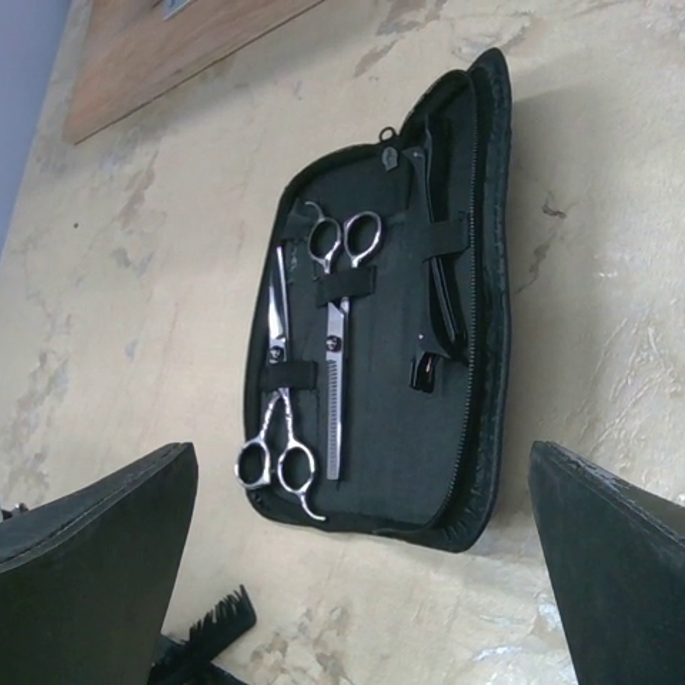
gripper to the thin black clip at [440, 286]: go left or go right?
For alignment with the thin black clip at [440, 286], the direction of travel is right.
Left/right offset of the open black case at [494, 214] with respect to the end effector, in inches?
To be in line with the open black case at [494, 214], the fingertips should slide 2 in to the right.
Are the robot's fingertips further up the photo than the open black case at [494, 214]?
No.
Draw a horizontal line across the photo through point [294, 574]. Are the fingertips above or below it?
The fingertips appear above point [294, 574] in the photo.
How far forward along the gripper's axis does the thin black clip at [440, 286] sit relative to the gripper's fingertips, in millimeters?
For the fingertips to be even with the thin black clip at [440, 286], the arm must advance 117 mm.
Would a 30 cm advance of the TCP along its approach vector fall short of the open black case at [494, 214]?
no
